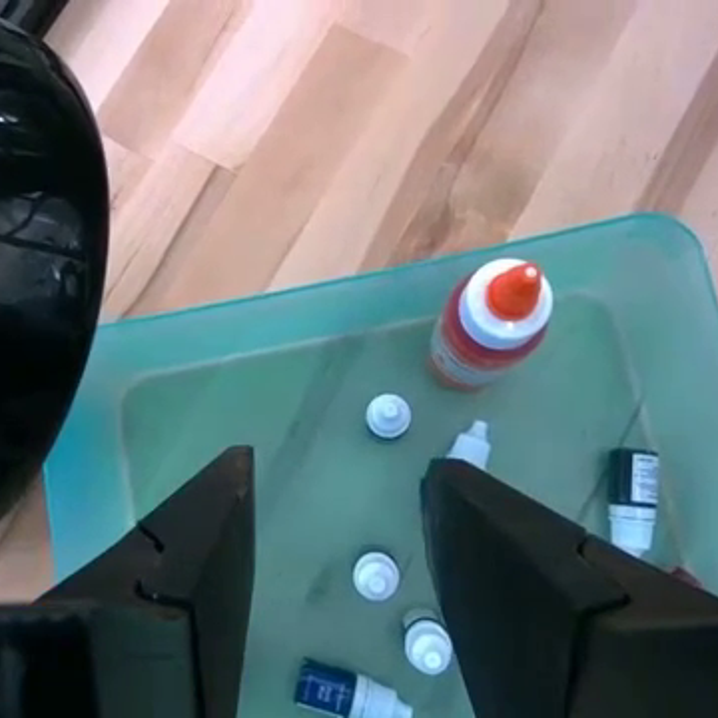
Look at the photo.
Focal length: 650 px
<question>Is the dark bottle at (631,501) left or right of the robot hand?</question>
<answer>right</answer>
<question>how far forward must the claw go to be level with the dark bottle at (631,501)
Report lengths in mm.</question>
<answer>131</answer>
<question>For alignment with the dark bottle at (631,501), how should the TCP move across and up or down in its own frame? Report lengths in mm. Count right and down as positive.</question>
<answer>130, 86</answer>
